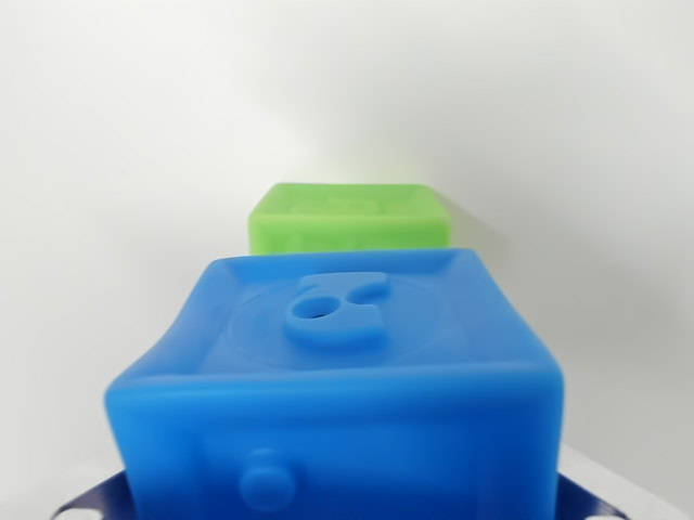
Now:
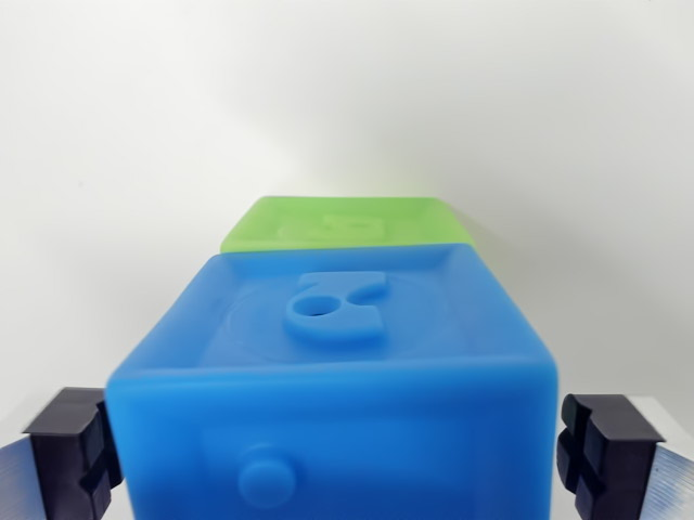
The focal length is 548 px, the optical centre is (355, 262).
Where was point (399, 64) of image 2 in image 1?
[391, 72]
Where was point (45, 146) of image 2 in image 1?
[93, 141]
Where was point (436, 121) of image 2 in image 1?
[423, 120]
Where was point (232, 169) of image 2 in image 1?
[251, 160]
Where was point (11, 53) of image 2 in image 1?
[66, 62]
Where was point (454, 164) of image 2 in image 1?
[438, 156]
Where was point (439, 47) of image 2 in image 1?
[425, 58]
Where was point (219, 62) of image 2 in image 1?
[241, 70]
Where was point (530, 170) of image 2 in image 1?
[503, 162]
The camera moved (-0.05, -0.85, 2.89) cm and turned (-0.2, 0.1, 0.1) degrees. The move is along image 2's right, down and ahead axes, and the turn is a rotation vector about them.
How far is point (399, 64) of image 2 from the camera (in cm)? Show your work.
Match in image 1: (391, 72)
Lens distortion: small
Corrected for the turn = (391, 72) rotated by (0.2, -0.1, -0.1) degrees = (390, 70)
Shift in x = 390 - 399 = -9 px, too small to triangulate
Depth: about 15.1 cm
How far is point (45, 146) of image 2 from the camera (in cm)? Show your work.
Match in image 1: (93, 141)
Lens distortion: small
Corrected for the turn = (93, 141) rotated by (0.2, -0.1, -0.1) degrees = (91, 139)
Shift in x = 91 - 45 = 46 px
Pixels from centre = 91 - 355 = -264 px
Depth = (focal length * move right - pixels from centre * move ahead) / shift = (548 * (-0.05) - (-264) * 2.89) / 46 = (-27.4 - (-762.96)) / 46 = 735.56 / 46 = 16.0 cm
